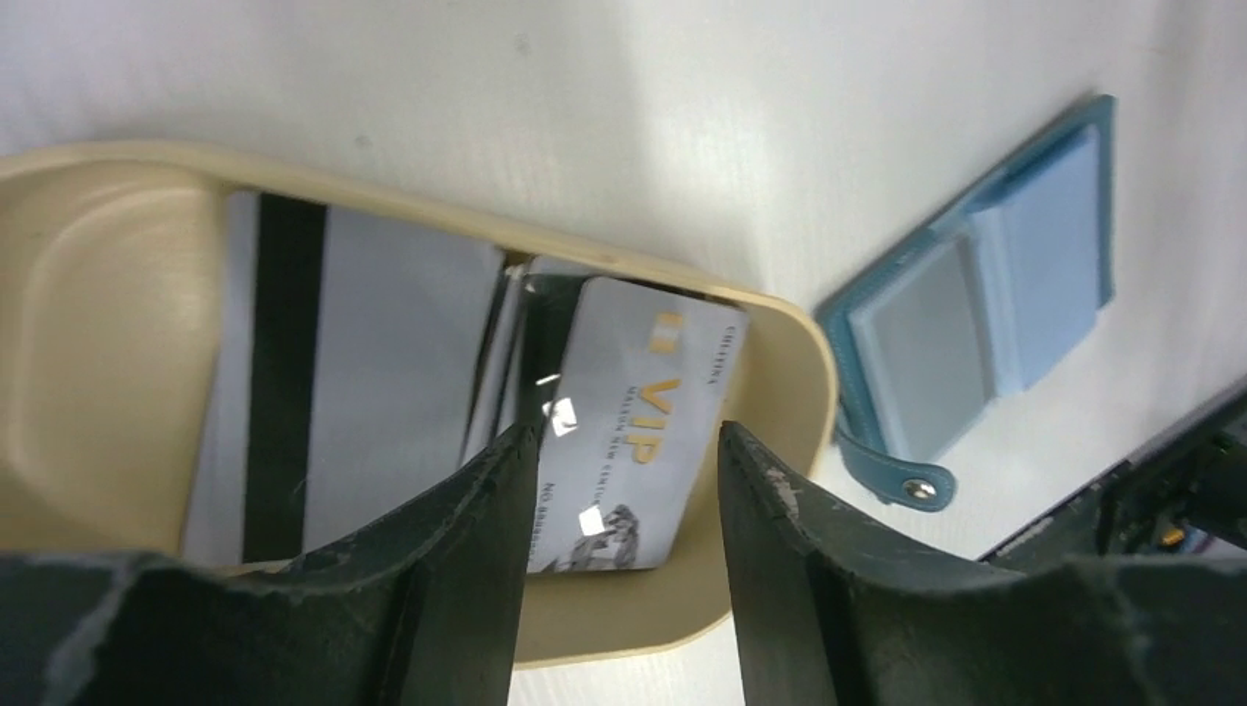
camera-relative depth of the card holder at (x=963, y=316) versus the tan tray at (x=111, y=205): farther or closer?
1. closer
2. farther
-> 2
hey, in this photo is the tan tray at (x=111, y=205) on the left or right side of the card holder at (x=963, y=316)?
1. right
2. left
-> 2
Across the image, toward the tan tray at (x=111, y=205), which way does the pale VIP credit card at (x=634, y=405) need to go? Left or right?
1. right
2. left
-> 2
In the image, to move the pale VIP credit card at (x=634, y=405) to the tan tray at (x=111, y=205), is the direction down or up?
1. down
2. up
-> 2
Is the tan tray at (x=111, y=205) located up or down from the card holder at (x=963, y=316), as seen in the picture?
1. down
2. up
-> 2
